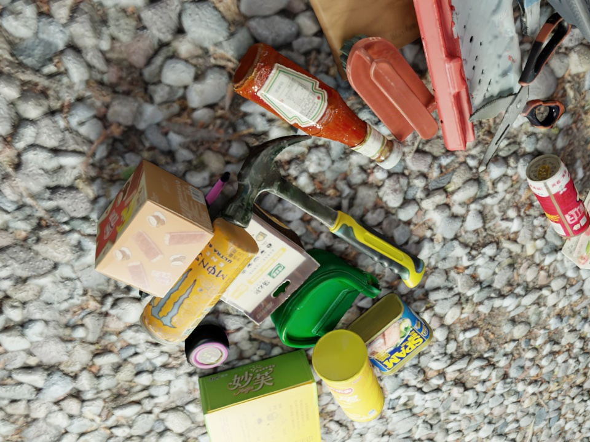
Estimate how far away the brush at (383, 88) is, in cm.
59.9
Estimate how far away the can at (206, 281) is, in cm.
61.4
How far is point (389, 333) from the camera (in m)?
0.80
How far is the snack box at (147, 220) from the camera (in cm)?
59.1
